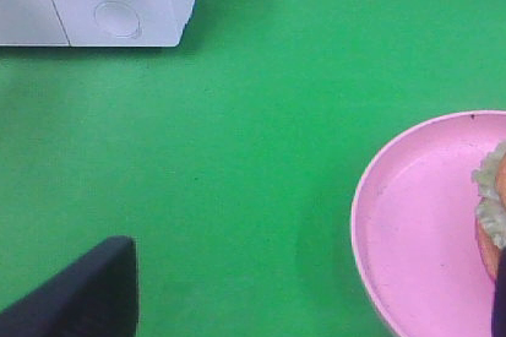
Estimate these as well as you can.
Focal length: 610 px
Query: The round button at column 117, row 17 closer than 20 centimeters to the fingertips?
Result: No.
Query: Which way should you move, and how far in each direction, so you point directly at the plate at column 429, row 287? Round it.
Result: Right 7 centimeters and down 16 centimeters.
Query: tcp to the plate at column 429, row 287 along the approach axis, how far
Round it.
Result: ~22 centimeters.
